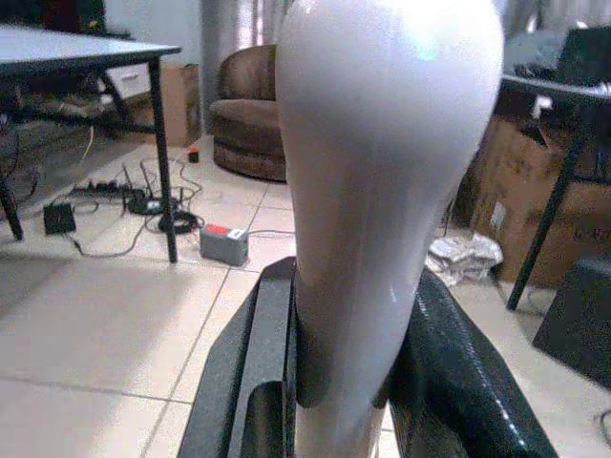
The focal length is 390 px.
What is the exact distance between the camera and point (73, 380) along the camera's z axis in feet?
2.767

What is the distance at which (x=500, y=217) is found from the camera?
139.1 centimetres

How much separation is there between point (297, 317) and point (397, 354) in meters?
0.019

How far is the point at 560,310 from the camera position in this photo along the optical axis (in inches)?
38.58

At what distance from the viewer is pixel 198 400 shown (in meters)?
0.064

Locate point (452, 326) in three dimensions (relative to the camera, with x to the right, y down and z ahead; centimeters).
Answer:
(2.4, 1.6, 6.4)

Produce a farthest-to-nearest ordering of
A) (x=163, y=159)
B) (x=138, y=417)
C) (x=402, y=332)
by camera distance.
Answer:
1. (x=163, y=159)
2. (x=138, y=417)
3. (x=402, y=332)

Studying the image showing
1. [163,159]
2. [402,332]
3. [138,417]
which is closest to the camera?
[402,332]

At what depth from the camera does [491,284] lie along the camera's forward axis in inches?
51.68

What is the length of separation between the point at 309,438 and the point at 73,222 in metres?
1.540

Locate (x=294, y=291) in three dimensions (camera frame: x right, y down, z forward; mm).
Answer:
(-2, 12, 72)

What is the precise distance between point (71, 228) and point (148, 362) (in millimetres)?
717

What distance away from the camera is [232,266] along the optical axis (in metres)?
1.258

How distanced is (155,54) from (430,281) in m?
1.041

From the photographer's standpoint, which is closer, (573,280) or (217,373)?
(217,373)

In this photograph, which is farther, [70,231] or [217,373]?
[70,231]

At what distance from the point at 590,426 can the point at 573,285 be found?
1.026 feet

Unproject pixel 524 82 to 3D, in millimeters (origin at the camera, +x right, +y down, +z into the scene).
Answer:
(678, -458, 1201)

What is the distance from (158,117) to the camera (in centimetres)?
102.7

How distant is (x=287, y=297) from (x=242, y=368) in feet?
0.050

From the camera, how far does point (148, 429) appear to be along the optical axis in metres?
0.769

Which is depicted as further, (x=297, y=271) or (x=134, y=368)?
(x=134, y=368)

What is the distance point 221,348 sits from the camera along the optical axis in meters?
0.070
